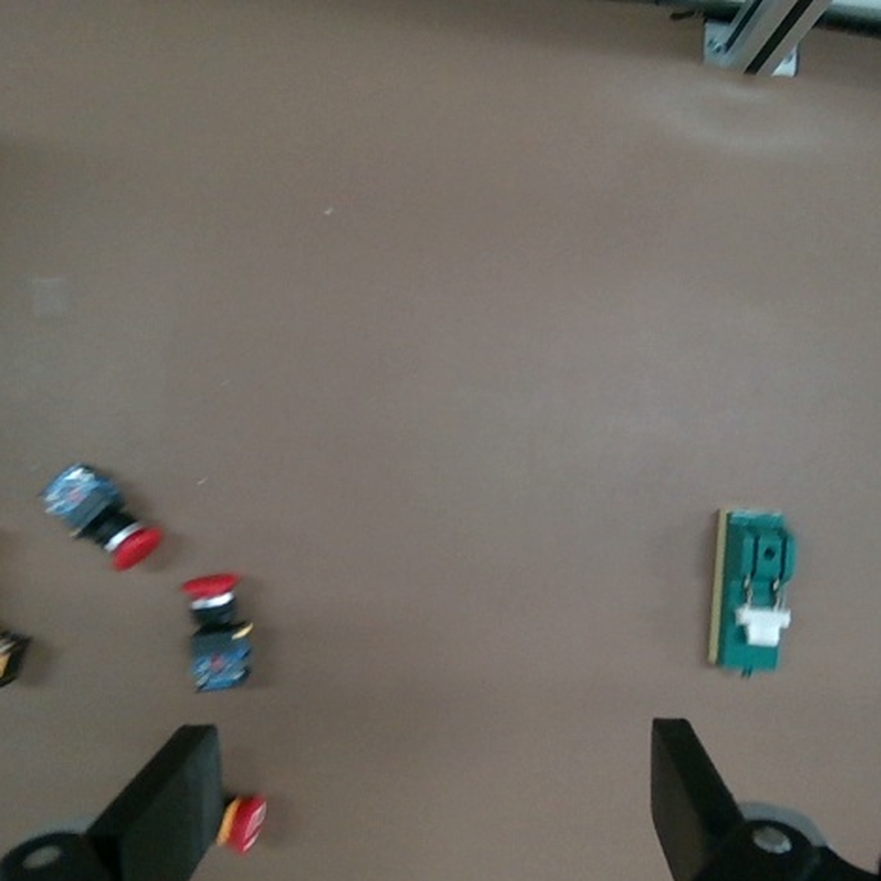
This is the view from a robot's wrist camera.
tcp to the load switch seen at (753,593) along the approach axis, how far
~0.370m
Is the load switch seen at (753,593) on the gripper's right or left side?
Right
